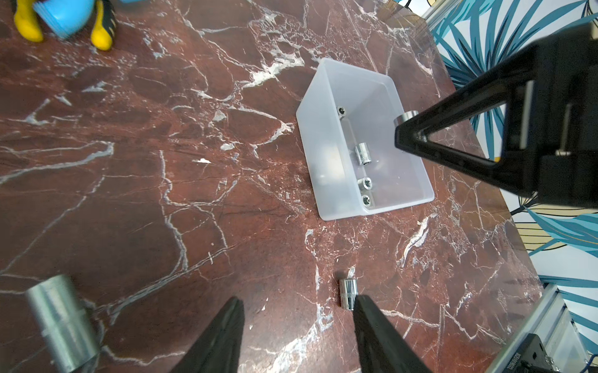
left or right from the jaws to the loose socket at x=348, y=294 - right
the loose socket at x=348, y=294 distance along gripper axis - 0.07 m
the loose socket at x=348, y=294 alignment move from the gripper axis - right by 0.05 m; down by 0.09 m
